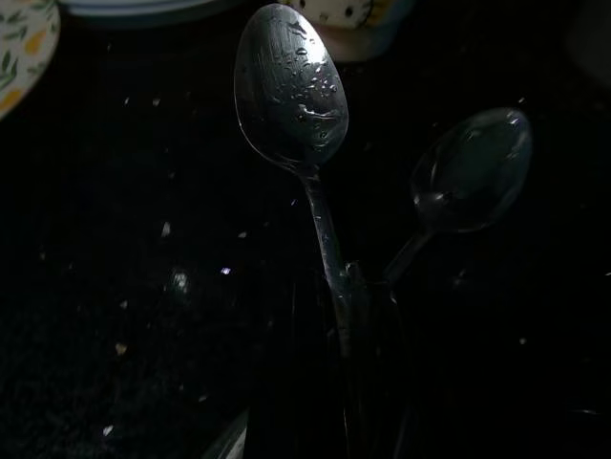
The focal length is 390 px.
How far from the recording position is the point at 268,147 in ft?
0.442

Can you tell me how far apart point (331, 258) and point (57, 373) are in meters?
0.106

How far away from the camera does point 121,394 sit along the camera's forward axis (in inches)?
5.26

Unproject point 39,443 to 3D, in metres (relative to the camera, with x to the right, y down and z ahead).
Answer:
(-0.087, 0.070, 0.125)

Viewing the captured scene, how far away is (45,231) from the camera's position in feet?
0.522

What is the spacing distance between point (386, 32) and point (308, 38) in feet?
0.352

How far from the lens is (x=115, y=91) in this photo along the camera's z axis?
0.202 meters

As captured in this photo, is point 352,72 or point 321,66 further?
point 352,72

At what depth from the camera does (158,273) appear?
6.11 inches

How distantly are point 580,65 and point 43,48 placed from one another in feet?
1.017

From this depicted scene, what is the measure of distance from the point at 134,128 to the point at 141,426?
0.439 feet

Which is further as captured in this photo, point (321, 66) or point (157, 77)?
point (157, 77)

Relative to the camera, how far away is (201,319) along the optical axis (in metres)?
0.148

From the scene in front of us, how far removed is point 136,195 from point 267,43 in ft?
0.289

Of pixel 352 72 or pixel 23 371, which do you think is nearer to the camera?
pixel 23 371

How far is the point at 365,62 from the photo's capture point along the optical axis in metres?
0.230

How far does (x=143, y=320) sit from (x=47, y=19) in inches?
6.84

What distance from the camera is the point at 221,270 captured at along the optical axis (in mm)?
157

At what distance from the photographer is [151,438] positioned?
0.420 ft

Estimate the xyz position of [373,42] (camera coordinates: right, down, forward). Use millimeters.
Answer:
(38, -106, 222)

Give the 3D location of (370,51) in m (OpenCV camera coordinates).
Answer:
(0.037, -0.103, 0.227)
